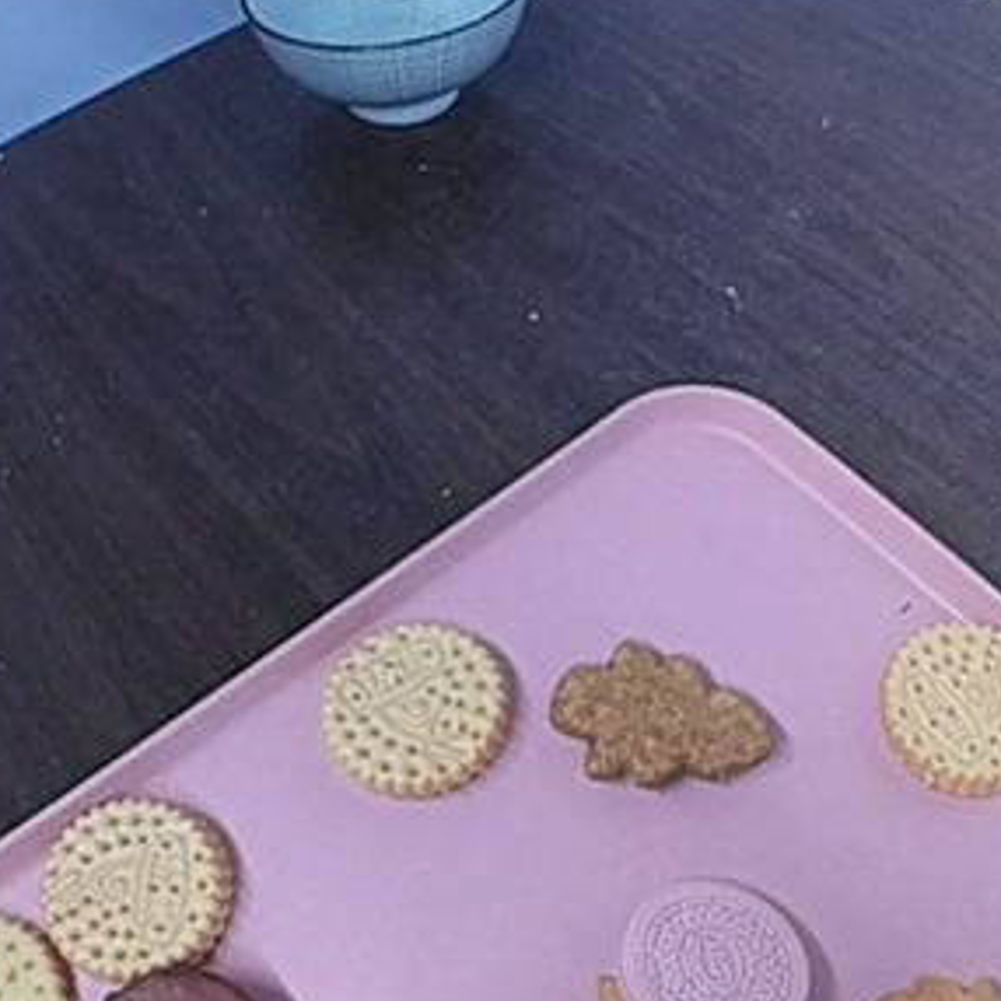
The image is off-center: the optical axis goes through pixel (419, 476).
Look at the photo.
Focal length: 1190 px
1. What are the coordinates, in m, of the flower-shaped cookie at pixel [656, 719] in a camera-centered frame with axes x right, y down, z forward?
0.058, 0.061, 0.287
